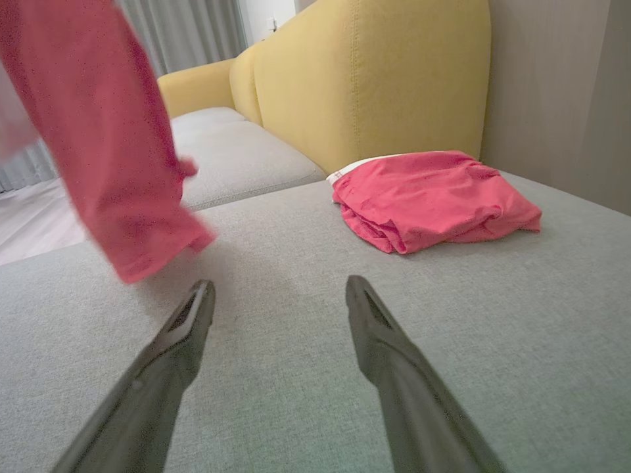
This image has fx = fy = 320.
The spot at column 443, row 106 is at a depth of 0.685 m.
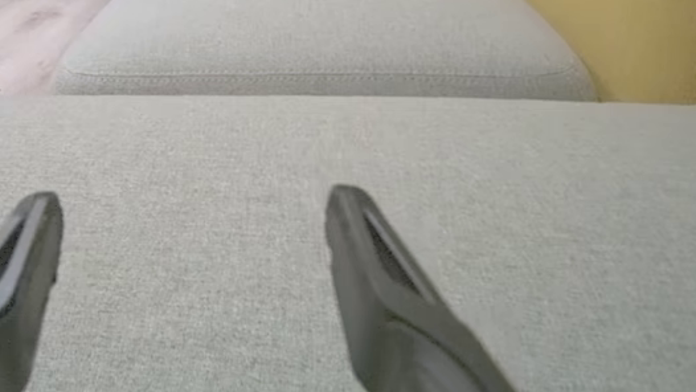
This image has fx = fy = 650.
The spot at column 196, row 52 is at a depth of 0.648 m.
